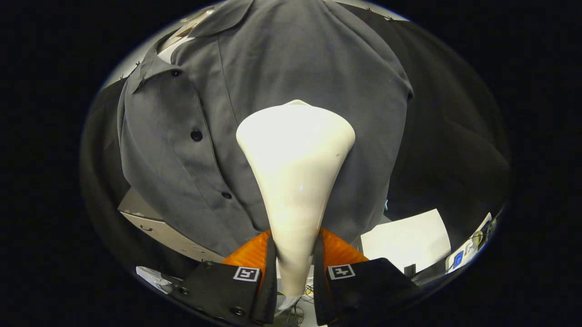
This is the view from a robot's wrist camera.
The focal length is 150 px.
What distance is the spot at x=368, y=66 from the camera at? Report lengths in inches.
Along the camera's viewing axis, the spot at x=368, y=66 is 4.1 in out.
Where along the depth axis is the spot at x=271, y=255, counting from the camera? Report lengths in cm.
The range from the camera to the spot at x=271, y=255 is 8.7 cm.
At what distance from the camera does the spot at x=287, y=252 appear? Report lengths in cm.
In camera coordinates, the spot at x=287, y=252 has a depth of 10.3 cm.
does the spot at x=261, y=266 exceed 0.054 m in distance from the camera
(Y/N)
Y
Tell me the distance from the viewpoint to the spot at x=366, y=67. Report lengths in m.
The spot at x=366, y=67 appears at a camera distance of 0.104 m.
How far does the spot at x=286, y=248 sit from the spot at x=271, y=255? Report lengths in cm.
The distance from the spot at x=271, y=255 to the spot at x=286, y=248 is 2.0 cm.
